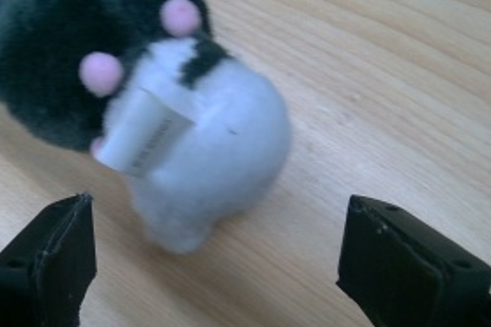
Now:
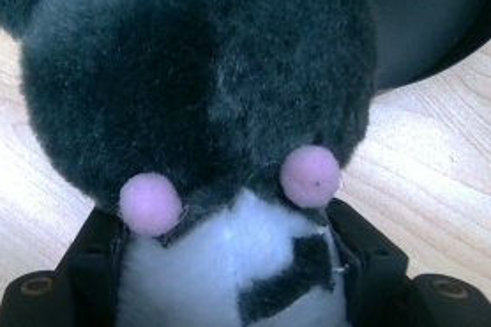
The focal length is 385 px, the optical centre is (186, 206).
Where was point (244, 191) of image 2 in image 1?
moved
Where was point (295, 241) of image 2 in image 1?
moved
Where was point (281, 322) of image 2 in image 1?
moved
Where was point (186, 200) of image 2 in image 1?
moved
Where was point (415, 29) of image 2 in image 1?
out of view
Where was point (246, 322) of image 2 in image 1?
moved
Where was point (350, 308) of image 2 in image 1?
moved
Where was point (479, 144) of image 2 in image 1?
out of view
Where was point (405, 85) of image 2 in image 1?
out of view
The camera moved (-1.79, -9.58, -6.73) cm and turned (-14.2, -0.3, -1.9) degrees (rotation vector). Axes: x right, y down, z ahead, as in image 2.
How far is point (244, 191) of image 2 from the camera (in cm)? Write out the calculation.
In image 1: it moved, so can't triangulate
Depth by eye ≈ 7.3 cm
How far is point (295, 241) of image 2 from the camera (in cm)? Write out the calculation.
In image 1: it moved, so can't triangulate
Depth by eye ≈ 7.4 cm
